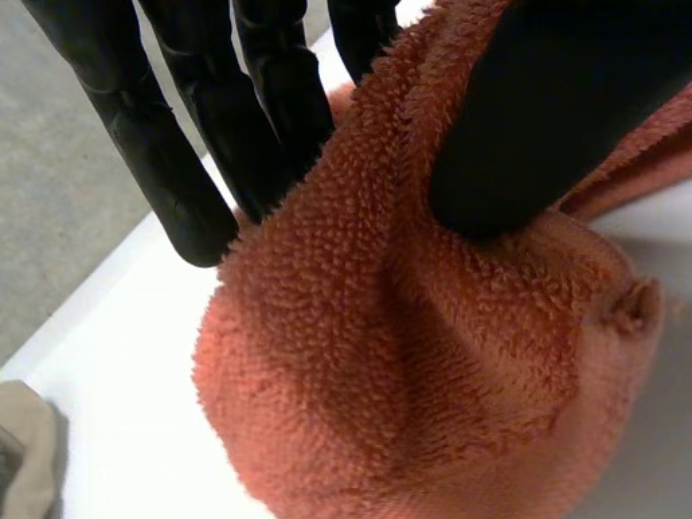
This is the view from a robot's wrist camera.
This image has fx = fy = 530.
**Question:** Which one is closer to the lens, the point at (98, 227) or the point at (149, 348), in this image?
A: the point at (149, 348)
B: the point at (98, 227)
**Answer:** A

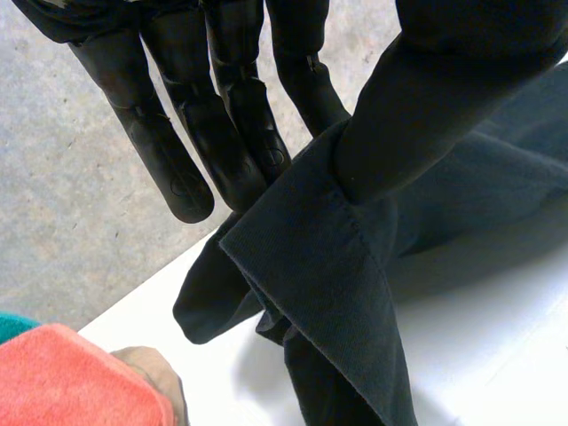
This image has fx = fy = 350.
**Question:** Which one is closer to the lens, the point at (73, 402) or the point at (98, 264), in this image?
A: the point at (73, 402)
B: the point at (98, 264)
**Answer:** A

